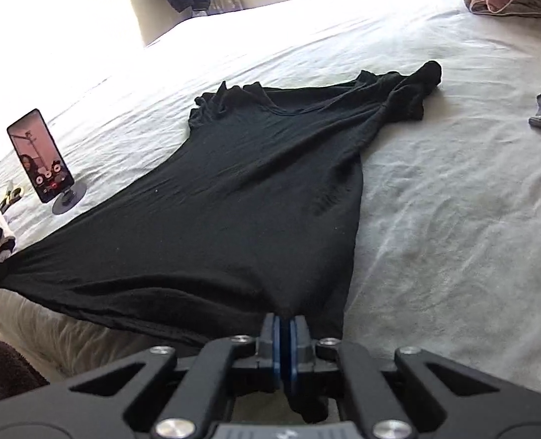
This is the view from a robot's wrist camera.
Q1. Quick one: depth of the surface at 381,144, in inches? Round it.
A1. 18

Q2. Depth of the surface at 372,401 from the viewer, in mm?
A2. 63

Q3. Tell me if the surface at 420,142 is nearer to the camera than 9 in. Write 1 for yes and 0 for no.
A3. 0

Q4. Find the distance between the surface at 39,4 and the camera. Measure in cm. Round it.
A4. 160

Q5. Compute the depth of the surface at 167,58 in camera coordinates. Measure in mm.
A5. 1301

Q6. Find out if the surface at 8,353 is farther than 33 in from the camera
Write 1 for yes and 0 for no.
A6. 0

